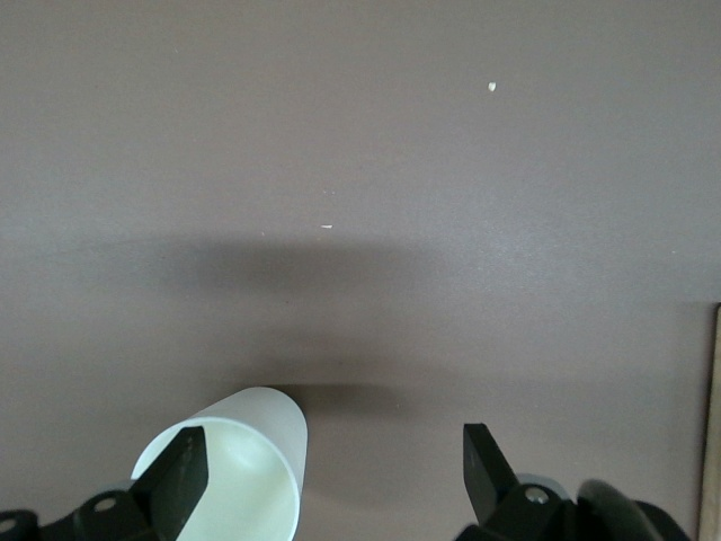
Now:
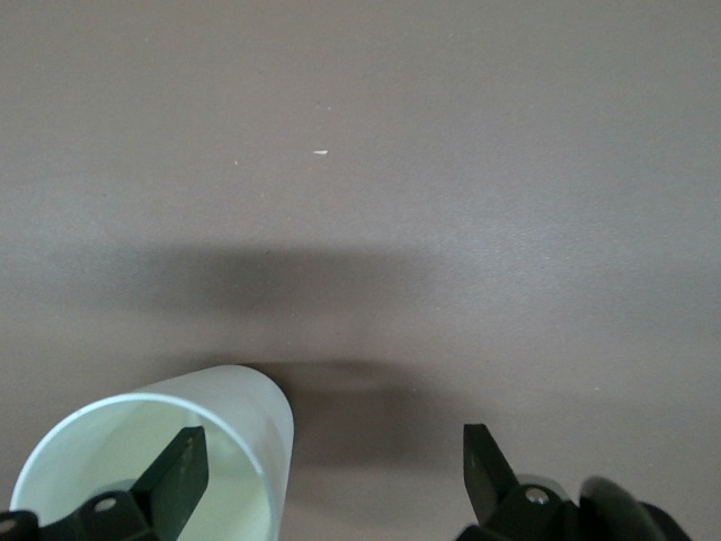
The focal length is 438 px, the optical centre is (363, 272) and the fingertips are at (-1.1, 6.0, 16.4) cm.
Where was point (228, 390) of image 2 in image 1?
[253, 402]
